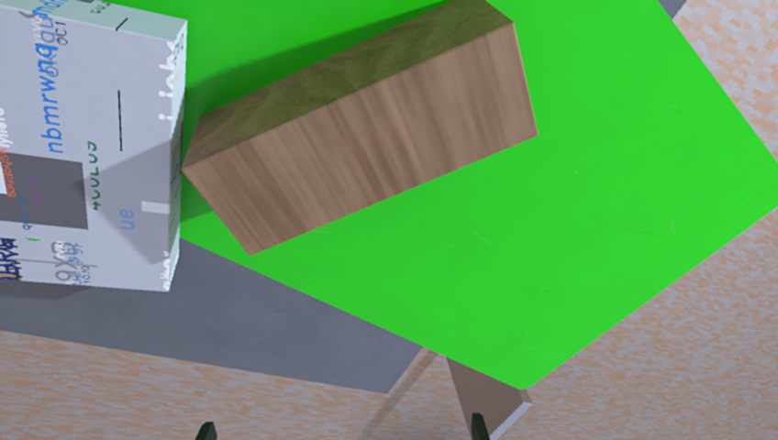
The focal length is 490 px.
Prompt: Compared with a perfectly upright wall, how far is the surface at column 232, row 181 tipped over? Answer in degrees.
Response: 90 degrees

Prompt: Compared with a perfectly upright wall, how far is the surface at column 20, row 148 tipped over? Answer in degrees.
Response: 90 degrees

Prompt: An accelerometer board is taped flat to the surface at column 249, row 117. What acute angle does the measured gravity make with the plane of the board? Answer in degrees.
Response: 0 degrees

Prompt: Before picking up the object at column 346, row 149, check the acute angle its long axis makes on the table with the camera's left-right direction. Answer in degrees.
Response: 21 degrees

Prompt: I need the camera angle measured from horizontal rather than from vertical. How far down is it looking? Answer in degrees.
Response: 52 degrees

